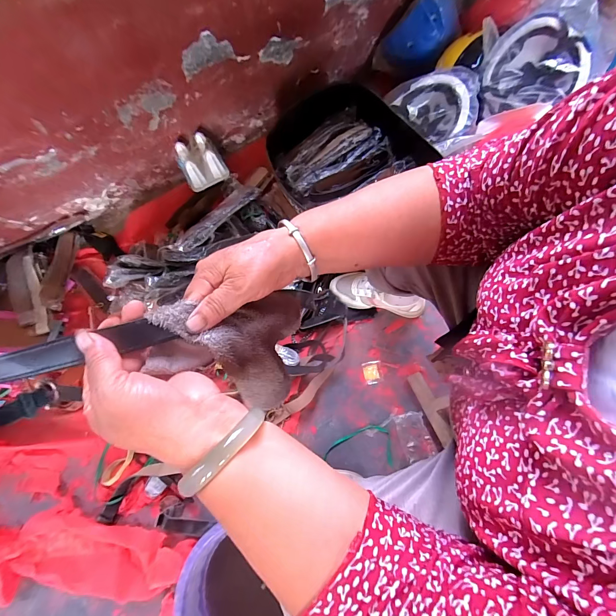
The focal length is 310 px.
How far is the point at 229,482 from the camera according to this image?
0.684ft

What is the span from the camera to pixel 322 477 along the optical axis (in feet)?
0.772

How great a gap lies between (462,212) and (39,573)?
1074 millimetres

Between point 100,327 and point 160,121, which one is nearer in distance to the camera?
point 100,327

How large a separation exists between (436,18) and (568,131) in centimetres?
97.1

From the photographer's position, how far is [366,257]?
1.000 ft

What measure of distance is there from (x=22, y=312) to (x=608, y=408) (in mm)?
1146

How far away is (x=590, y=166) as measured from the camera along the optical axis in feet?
0.635

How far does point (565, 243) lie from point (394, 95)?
0.851m

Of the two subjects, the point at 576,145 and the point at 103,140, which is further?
the point at 103,140

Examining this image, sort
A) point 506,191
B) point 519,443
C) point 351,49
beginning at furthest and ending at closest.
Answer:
point 351,49 > point 506,191 > point 519,443

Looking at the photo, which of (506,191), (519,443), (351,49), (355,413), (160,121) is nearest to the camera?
(519,443)

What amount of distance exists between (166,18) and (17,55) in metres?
0.299

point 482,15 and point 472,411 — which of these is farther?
point 482,15

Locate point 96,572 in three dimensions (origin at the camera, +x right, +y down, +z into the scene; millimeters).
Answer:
(-463, 579, 685)

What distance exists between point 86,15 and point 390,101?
71.4 cm

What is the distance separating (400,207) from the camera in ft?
0.951

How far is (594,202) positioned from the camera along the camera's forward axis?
0.636 feet

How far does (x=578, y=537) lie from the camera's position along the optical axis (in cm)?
16.5

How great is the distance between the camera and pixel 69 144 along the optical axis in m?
0.782

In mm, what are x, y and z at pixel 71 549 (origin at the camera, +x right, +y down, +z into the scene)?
(-534, 545, 709)

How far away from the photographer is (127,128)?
0.820 metres

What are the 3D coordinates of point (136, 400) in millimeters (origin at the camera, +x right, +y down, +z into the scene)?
(-111, 60, 204)
